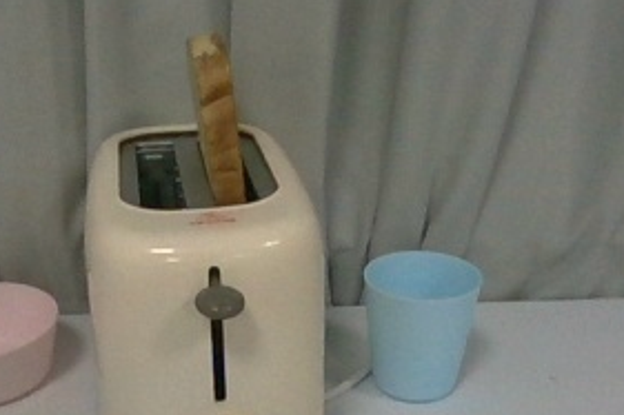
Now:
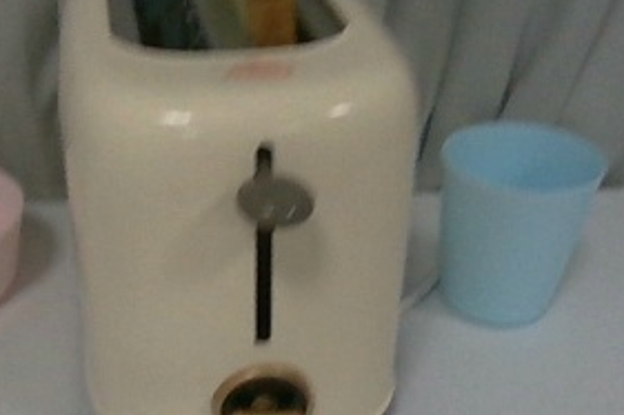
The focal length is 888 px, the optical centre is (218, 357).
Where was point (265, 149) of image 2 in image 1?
[214, 269]
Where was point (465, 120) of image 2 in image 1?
[389, 250]
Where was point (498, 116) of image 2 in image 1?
[416, 246]
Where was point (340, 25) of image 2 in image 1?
[275, 188]
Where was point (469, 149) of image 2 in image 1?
[383, 270]
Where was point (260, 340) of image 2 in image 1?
[219, 399]
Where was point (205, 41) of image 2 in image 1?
[183, 200]
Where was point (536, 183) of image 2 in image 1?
[439, 295]
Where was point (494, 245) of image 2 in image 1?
[403, 339]
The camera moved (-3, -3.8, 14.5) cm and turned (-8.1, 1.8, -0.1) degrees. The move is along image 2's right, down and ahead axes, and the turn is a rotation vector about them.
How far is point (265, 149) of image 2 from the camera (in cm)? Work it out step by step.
In image 1: (214, 269)
Lens distortion: small
Without the rotation = (214, 269) rotated by (8.1, -1.8, 0.1) degrees = (186, 139)
Parallax in x = 186 - 265 = -79 px
Pixels from centre = 186 - 218 = -32 px
Depth = (focal length * move right - pixels from centre * move ahead) / parallax = (888 * (-3) - (-32) * 14.5) / (-79) = (-2664 - (-464)) / (-79) = -2200 / (-79) = 27.8 cm
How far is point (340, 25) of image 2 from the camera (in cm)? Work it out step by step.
In image 1: (275, 188)
Lens distortion: small
Without the rotation = (275, 188) rotated by (8.1, -1.8, 0.1) degrees = (249, 54)
Parallax in x = 249 - 340 = -91 px
Pixels from centre = 249 - 218 = 31 px
Depth = (focal length * move right - pixels from centre * move ahead) / parallax = (888 * (-3) - 31 * 14.5) / (-91) = (-2664 - 449.5) / (-91) = -3113.5 / (-91) = 34.2 cm
